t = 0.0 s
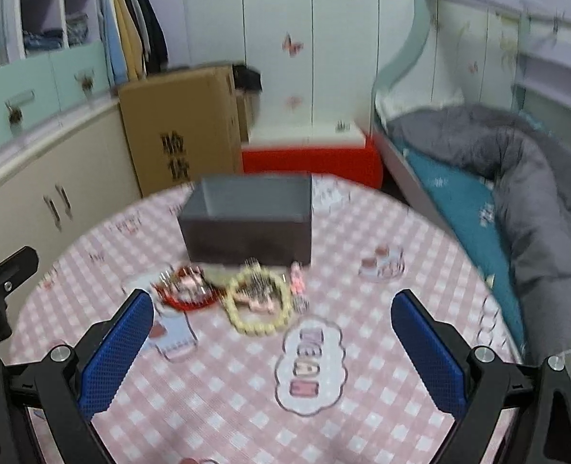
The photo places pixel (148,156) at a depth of 1140 millimetres.
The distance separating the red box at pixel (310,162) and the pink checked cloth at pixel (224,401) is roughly 1429 millimetres.
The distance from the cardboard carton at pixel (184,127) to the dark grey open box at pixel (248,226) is 941 millimetres.
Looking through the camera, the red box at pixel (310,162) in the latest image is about 1533 millimetres away.
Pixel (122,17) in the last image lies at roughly 929 millimetres from the camera.
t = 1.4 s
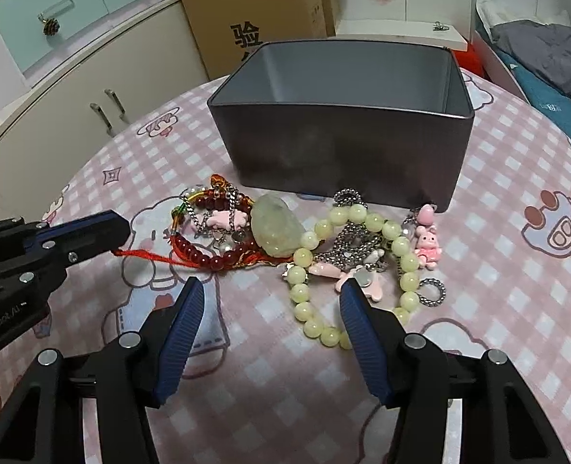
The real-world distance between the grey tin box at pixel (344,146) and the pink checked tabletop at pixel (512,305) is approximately 127 millimetres.
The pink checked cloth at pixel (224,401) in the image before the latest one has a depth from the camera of 207 millimetres.
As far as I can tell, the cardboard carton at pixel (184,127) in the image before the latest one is 1069 millimetres from the camera.
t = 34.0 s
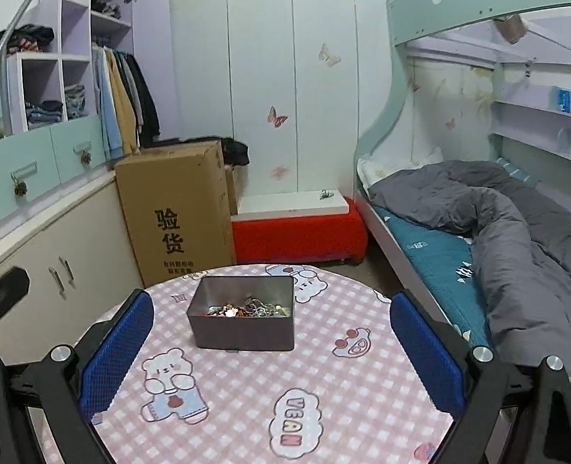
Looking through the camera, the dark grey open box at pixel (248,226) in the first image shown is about 298 millimetres away.
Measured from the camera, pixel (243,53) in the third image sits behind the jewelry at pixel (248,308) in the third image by 1063 millimetres.
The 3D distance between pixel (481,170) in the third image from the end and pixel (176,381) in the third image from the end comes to 1284 millimetres.
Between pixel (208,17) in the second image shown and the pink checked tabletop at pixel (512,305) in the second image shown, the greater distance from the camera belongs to pixel (208,17) in the second image shown.
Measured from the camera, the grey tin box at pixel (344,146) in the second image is 146 millimetres away.
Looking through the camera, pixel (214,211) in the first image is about 401 millimetres away.
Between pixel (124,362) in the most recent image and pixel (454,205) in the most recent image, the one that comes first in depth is pixel (124,362) in the most recent image.
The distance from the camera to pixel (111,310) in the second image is 163 millimetres.
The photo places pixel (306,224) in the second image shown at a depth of 177 millimetres.
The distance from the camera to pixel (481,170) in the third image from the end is 1033 millimetres.
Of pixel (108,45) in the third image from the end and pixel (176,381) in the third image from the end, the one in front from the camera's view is pixel (176,381) in the third image from the end.
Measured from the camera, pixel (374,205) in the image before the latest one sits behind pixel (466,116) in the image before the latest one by 66 millimetres.
